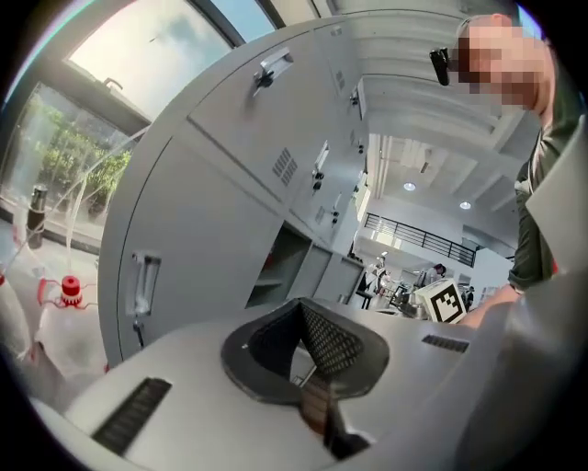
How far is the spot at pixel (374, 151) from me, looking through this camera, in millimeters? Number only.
4451

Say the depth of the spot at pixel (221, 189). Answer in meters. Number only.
0.202

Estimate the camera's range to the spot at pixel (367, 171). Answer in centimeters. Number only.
561.1

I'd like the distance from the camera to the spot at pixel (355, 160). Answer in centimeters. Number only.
73.4

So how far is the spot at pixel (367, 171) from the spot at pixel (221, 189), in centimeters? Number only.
696.4

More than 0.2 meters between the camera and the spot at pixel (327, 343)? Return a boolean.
false

